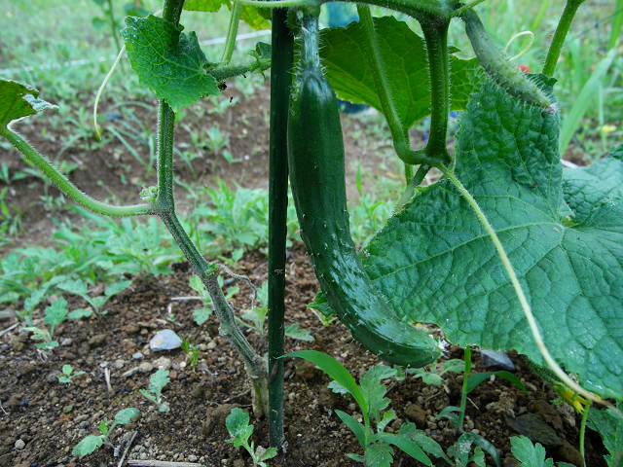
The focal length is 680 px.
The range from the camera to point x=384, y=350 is forty-one centimetres.
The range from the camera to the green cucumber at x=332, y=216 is forty-one centimetres.
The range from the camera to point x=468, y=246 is forty-five centimetres.
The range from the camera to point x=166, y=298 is seventy centimetres.
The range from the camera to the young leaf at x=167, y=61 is forty-four centimetres.
